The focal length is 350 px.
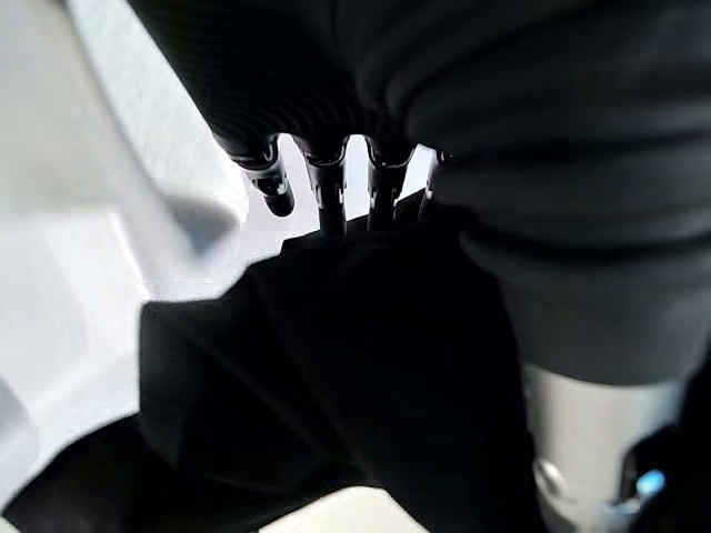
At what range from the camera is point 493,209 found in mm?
58

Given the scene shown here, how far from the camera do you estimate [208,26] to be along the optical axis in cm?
6.1

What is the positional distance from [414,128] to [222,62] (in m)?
0.040

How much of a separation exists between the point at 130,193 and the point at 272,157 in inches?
7.09

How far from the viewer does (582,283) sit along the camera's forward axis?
0.054 metres

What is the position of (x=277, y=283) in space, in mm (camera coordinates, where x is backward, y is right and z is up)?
(-131, -33, 1)

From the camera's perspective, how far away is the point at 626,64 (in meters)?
0.040

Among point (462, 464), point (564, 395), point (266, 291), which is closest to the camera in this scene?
point (564, 395)

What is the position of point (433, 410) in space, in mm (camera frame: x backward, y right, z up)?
(-102, 21, -37)

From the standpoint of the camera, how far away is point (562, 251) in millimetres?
56

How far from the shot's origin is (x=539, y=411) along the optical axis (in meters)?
0.077

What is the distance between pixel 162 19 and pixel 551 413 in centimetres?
10.6

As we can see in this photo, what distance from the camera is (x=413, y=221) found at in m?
0.147

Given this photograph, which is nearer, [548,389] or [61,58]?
[548,389]

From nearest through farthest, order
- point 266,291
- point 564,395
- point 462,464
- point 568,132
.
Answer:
point 568,132, point 564,395, point 462,464, point 266,291

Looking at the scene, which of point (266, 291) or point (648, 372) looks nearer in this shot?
point (648, 372)

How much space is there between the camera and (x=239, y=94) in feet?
0.250

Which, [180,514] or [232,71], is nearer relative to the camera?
[232,71]

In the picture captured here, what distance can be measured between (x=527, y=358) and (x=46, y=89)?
289 mm

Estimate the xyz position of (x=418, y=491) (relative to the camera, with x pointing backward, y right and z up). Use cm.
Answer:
(-10.0, 1.6, -5.9)

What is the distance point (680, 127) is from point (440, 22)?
3.3 centimetres

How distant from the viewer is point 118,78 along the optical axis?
0.215 metres
